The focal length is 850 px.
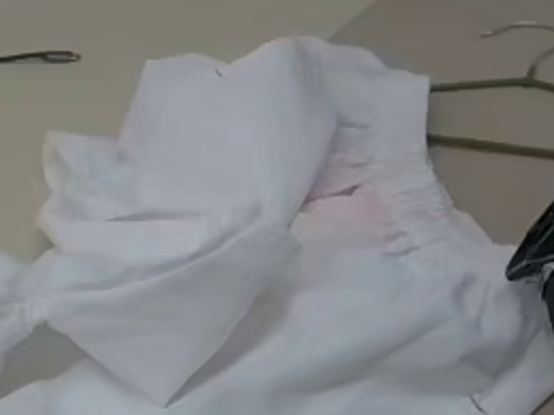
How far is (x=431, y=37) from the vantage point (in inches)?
24.22

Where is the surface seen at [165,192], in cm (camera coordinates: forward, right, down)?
(43.4, -5.8, -0.8)

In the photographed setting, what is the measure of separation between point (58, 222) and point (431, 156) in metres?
0.210

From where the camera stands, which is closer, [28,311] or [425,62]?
[28,311]

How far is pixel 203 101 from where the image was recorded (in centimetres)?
45.2

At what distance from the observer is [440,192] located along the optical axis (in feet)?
1.412

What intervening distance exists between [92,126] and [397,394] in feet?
1.030

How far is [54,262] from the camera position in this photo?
1.193 feet

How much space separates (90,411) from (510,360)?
0.165m

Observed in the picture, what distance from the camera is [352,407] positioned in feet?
1.047

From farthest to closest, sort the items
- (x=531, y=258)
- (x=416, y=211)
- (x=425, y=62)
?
(x=425, y=62) → (x=416, y=211) → (x=531, y=258)

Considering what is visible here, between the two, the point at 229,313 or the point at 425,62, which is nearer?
the point at 229,313

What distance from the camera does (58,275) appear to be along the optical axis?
1.160ft

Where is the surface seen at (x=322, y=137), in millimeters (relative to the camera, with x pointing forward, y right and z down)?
(447, 22, -37)

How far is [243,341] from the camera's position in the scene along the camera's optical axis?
351 millimetres

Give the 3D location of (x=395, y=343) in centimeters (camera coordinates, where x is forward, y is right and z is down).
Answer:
(34.3, 4.7, 5.5)

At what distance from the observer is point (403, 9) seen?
26.41 inches

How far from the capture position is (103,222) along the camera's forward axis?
40.2 cm

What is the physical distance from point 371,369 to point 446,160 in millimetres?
179

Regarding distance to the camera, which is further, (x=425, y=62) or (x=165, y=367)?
(x=425, y=62)

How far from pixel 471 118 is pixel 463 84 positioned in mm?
39

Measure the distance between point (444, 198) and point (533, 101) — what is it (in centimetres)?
13.2

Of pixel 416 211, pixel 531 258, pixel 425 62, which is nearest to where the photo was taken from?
pixel 531 258
